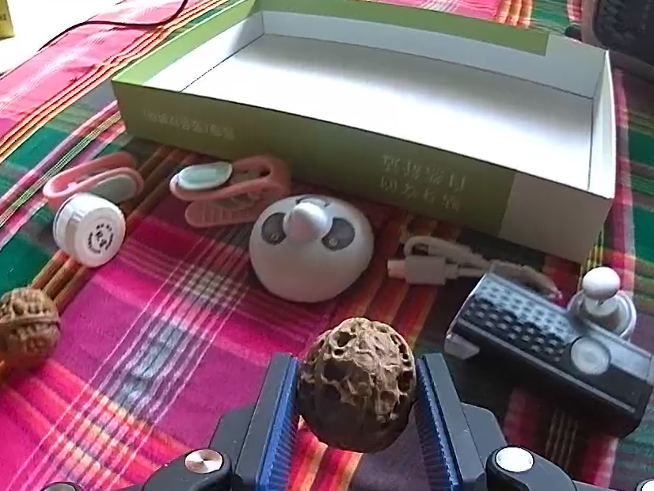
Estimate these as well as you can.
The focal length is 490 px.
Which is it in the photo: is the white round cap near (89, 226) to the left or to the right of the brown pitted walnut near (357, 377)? Left.
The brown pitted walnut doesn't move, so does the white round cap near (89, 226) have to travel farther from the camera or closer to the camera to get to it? Closer.
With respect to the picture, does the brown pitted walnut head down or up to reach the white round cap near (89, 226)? Up.
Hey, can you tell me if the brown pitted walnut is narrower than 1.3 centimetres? No.
